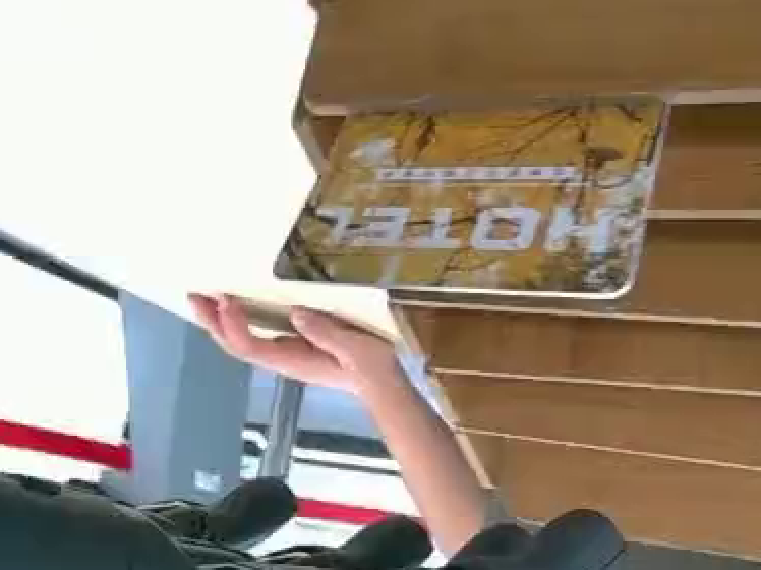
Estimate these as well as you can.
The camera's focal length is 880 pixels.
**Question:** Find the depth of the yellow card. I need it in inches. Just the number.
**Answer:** 5.2

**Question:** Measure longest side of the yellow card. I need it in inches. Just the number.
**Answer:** 2.1

